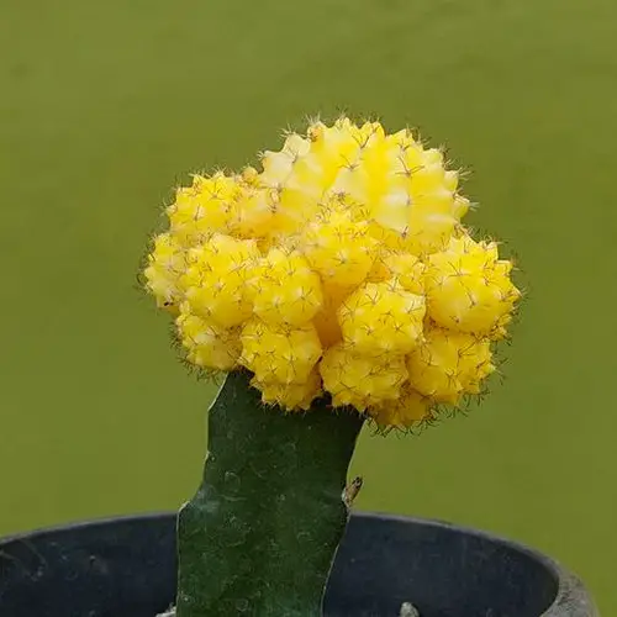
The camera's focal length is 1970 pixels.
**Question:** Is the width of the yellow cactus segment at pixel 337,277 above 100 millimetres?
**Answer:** Nope.

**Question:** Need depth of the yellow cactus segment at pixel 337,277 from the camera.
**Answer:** 295 millimetres.

